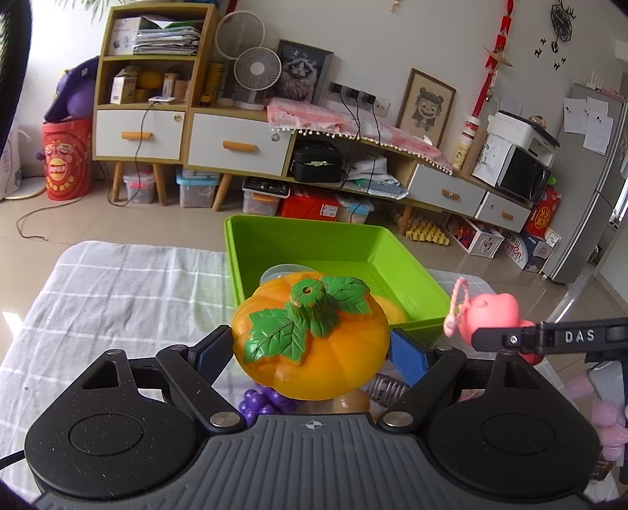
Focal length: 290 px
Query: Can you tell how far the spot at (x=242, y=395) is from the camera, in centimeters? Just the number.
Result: 23.9
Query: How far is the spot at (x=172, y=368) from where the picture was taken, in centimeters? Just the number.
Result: 8.1
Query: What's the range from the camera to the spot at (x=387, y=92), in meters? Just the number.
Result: 1.201
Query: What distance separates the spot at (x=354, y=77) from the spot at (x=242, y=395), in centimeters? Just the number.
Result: 134.6
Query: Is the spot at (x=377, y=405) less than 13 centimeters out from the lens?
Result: nope
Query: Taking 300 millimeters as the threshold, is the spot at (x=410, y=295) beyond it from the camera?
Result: yep
